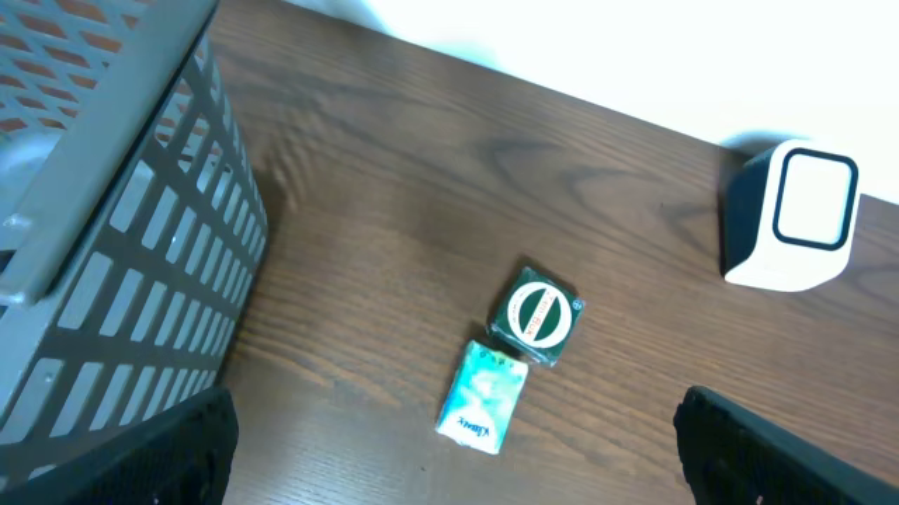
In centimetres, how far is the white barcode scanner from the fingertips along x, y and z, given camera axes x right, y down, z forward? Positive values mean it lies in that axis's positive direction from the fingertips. (29.6, -8.1, 29.8)
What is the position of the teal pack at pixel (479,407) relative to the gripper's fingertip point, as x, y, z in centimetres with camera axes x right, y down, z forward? (2.1, 8.6, 25.7)
